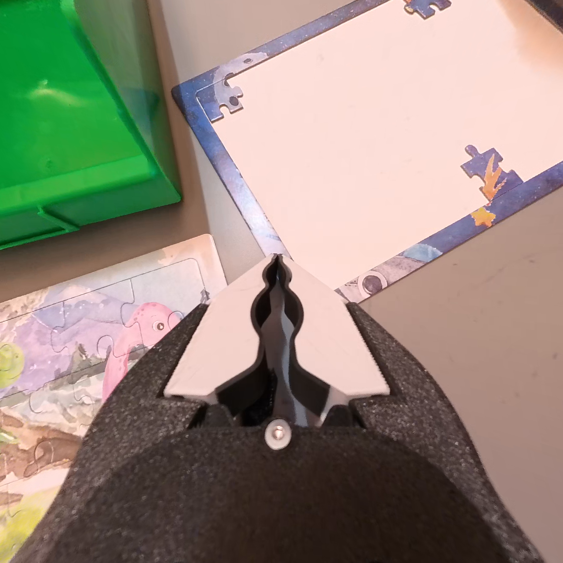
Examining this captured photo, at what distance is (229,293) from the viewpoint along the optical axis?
0.333 ft

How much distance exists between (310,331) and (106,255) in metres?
0.156

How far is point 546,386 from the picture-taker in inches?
5.28

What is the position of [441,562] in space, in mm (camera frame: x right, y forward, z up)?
(25, 37, -44)

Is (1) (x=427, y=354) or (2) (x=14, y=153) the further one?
(2) (x=14, y=153)

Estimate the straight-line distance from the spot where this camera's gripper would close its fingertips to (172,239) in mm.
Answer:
77

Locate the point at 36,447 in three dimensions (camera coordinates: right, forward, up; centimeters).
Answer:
(-14.2, 13.7, -9.6)

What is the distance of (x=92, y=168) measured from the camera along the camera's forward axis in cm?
11.8

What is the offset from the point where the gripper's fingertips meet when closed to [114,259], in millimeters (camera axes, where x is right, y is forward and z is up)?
(-113, 8, 0)

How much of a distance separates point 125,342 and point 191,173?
12.4 centimetres

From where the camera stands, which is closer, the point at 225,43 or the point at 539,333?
the point at 539,333

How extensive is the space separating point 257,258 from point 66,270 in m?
0.130

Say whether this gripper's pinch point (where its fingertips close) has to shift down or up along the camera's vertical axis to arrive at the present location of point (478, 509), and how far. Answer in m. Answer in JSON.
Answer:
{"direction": "down", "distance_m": 0.057}

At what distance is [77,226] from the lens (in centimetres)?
13.5

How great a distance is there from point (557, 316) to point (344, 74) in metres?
0.221

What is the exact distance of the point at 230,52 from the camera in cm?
19.4

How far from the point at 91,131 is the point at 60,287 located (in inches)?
4.80

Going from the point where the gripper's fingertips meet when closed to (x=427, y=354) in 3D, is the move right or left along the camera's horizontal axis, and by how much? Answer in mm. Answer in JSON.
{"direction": "right", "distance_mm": 87}

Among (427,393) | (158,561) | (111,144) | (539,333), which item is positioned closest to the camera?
(158,561)

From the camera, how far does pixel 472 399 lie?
13.4cm

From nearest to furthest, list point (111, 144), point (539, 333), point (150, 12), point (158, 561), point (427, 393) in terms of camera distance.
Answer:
point (158, 561)
point (427, 393)
point (539, 333)
point (111, 144)
point (150, 12)

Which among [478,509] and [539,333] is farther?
[539,333]

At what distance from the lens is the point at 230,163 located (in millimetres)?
173

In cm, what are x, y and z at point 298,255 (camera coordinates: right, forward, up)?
(1.1, 15.6, 1.7)

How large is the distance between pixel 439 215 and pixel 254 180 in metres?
0.128

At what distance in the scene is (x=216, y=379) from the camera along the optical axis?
0.219 ft

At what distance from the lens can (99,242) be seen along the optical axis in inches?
6.43
